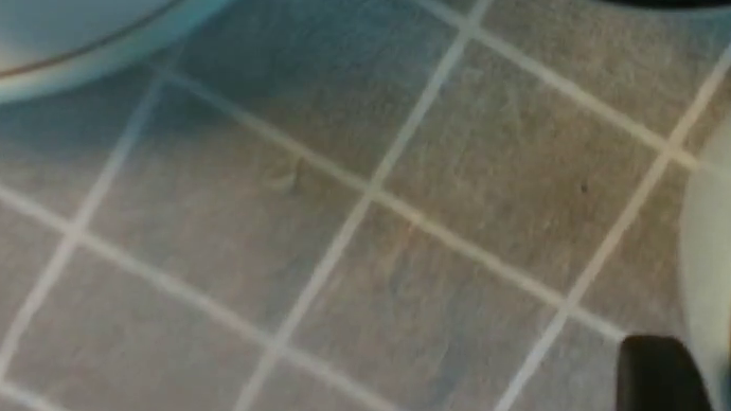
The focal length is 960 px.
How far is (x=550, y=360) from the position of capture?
204 millimetres

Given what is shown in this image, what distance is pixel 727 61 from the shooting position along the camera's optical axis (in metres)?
0.185

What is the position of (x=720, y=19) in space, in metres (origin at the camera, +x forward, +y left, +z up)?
(0.183, -0.070, 0.037)

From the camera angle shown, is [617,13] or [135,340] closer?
[617,13]

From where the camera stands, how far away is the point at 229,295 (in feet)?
0.682

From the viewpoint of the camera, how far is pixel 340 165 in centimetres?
19.8

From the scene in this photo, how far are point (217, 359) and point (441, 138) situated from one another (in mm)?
68

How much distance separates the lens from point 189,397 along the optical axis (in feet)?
0.703

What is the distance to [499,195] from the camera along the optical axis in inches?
7.73

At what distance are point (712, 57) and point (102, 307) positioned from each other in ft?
0.447

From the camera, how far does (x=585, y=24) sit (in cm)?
18.6

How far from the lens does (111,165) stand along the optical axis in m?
0.204

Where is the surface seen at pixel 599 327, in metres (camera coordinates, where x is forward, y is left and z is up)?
(0.201, -0.049, -0.026)

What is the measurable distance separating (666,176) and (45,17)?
0.404 feet

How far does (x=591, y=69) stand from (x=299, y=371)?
0.292 feet

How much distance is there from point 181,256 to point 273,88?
0.041 metres

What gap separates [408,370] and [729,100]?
88 millimetres

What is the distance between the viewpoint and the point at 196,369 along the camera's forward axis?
0.212 meters

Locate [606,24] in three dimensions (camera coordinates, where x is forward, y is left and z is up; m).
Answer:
(0.186, -0.048, 0.036)

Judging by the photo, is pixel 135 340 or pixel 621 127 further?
pixel 135 340
